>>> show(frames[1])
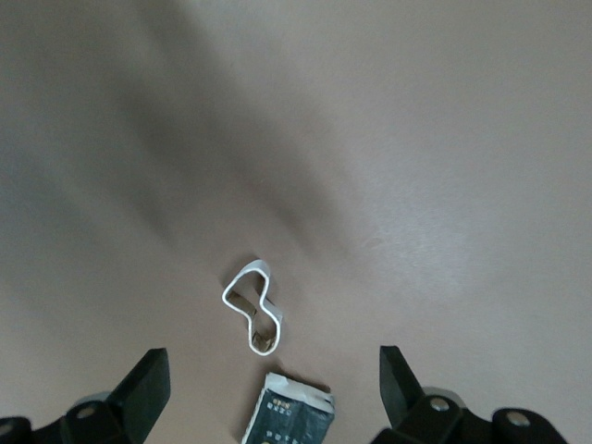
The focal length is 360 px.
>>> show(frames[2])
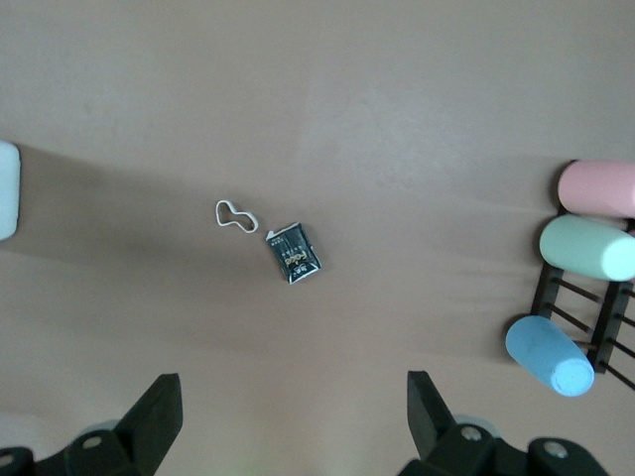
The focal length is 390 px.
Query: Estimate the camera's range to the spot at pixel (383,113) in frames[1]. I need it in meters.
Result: 0.235m
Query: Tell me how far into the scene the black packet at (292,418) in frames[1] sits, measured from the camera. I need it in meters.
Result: 0.249m
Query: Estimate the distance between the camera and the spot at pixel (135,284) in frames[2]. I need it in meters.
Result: 0.584m
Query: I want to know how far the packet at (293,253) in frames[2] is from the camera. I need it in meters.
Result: 0.541m
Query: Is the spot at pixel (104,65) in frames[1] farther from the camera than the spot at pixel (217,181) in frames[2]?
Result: no
